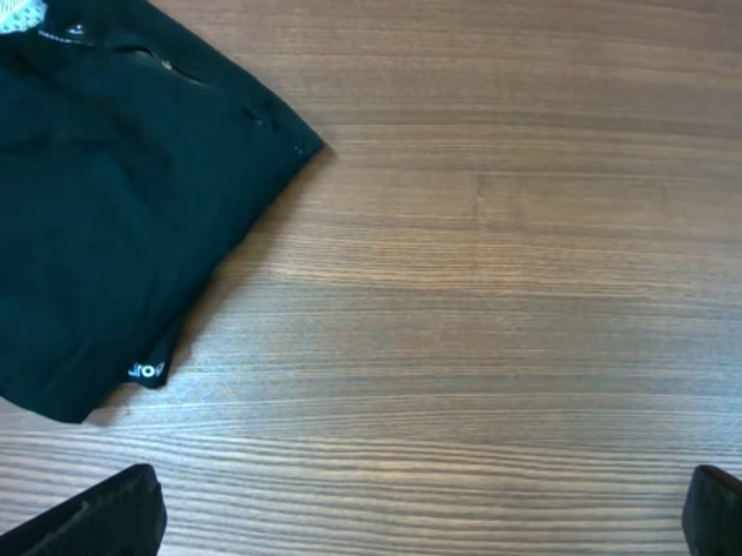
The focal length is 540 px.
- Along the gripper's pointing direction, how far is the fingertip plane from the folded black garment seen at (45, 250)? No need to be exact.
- 25 cm
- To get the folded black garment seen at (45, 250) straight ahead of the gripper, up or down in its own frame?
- down
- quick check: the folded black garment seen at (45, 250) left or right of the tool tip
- left
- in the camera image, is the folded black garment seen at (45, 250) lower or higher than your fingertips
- higher
